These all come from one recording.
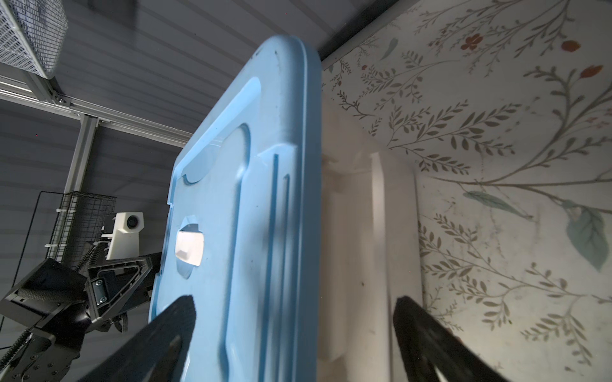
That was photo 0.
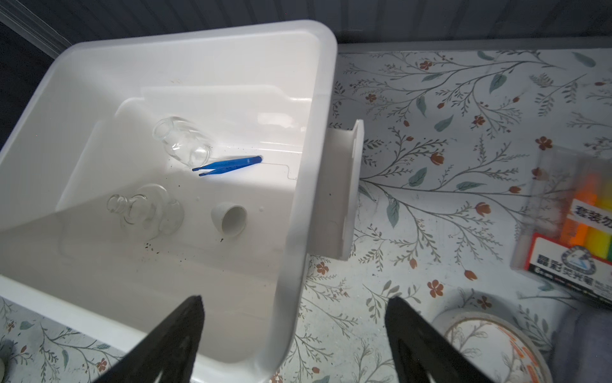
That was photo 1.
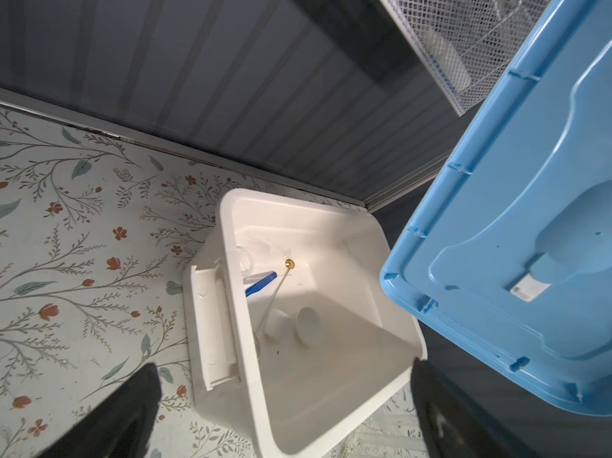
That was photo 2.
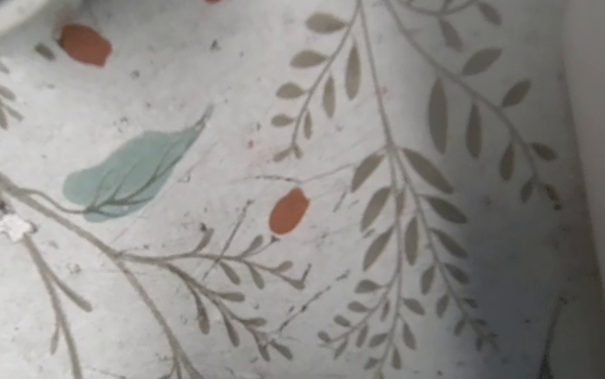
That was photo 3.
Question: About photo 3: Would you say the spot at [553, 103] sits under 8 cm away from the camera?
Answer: no

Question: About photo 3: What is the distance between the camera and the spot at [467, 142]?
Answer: roughly 11.6 cm

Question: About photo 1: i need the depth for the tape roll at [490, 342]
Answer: roughly 21.6 cm

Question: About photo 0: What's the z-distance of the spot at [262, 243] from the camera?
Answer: roughly 9.9 cm

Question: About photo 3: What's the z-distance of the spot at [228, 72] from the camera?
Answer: roughly 10.4 cm

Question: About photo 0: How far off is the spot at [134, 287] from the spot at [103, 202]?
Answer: roughly 53.4 cm

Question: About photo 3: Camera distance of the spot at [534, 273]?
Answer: roughly 12.1 cm

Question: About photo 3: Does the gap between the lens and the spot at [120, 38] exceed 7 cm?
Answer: yes

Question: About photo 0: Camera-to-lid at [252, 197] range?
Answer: roughly 11.4 cm

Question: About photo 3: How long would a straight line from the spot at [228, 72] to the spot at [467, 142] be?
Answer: roughly 5.0 cm

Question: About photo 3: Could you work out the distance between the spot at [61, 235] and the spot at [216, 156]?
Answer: roughly 3.4 cm

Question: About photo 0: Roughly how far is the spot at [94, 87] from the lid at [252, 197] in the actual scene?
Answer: roughly 71.7 cm

